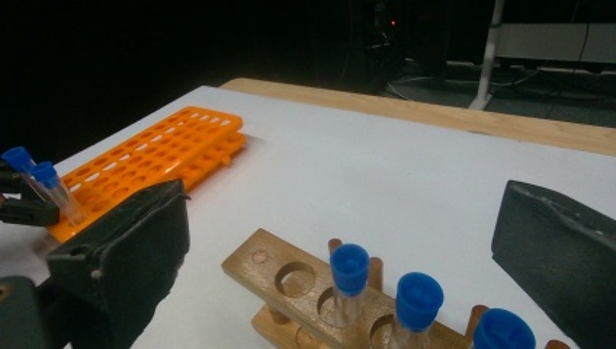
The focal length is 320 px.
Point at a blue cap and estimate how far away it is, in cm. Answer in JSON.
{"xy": [349, 259], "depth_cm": 13.6}
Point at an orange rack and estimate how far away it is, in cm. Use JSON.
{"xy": [182, 149], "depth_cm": 38.9}
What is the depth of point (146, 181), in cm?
34.3
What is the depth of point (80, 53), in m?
0.963
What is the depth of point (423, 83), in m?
1.975
